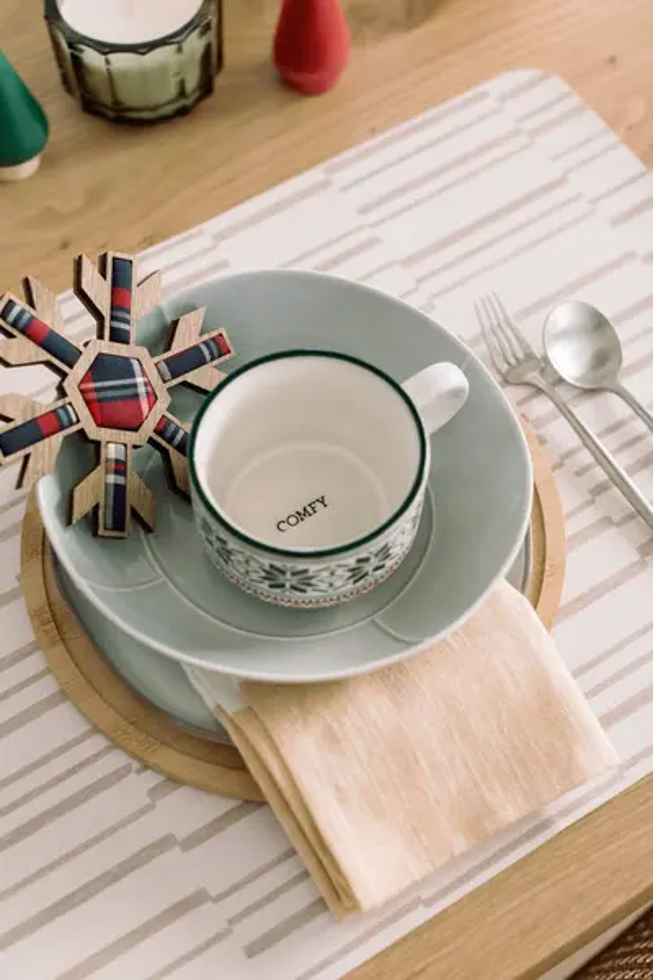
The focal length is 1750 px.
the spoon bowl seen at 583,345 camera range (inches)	36.0
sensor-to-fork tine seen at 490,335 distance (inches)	36.2
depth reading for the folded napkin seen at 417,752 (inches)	30.2
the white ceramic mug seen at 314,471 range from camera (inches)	32.4
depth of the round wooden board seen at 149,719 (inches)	31.5
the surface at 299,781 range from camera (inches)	29.7
